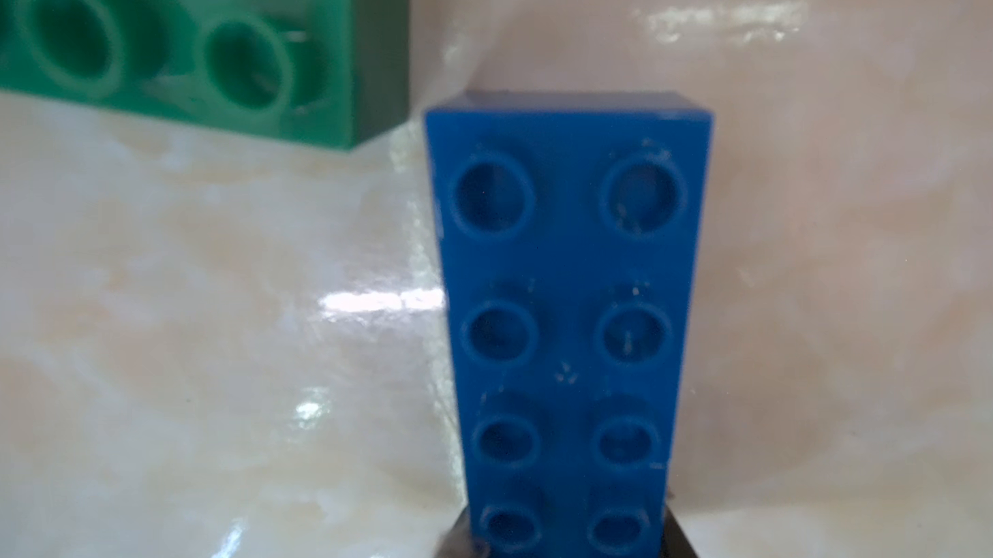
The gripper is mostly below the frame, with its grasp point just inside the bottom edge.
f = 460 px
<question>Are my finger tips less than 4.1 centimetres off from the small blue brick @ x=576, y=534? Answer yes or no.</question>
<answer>yes</answer>
